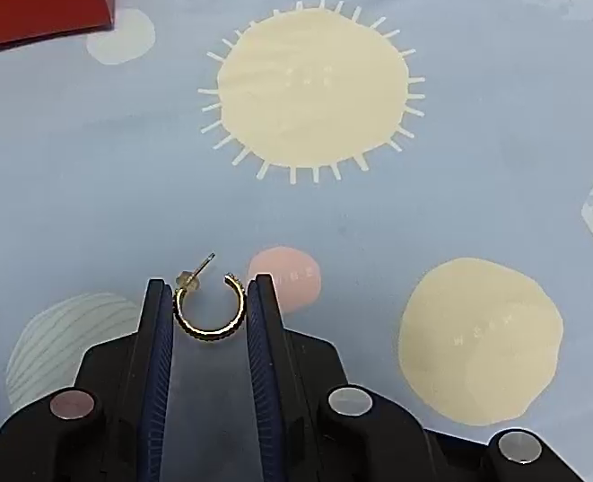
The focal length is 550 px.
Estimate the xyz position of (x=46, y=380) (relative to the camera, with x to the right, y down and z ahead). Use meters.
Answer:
(-0.065, 0.039, 0.135)

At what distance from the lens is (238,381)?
0.138 meters

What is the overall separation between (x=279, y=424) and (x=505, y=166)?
11.7cm

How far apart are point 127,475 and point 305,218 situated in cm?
9.4

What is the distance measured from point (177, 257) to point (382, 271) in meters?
0.055

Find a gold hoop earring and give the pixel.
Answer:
[205,307]

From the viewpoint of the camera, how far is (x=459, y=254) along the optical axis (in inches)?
5.95

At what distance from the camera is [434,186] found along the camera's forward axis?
6.24 inches

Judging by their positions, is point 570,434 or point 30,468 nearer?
point 30,468

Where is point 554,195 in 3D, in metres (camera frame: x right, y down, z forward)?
(0.080, -0.012, 0.158)

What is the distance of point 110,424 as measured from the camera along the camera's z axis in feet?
0.260

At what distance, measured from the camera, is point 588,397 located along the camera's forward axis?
0.449ft

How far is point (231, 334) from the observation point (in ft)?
0.465

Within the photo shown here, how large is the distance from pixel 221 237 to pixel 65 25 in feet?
0.311

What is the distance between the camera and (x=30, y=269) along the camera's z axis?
14.6 cm

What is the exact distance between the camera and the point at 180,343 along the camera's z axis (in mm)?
140

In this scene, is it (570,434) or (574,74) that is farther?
(574,74)

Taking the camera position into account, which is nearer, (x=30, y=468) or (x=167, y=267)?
(x=30, y=468)
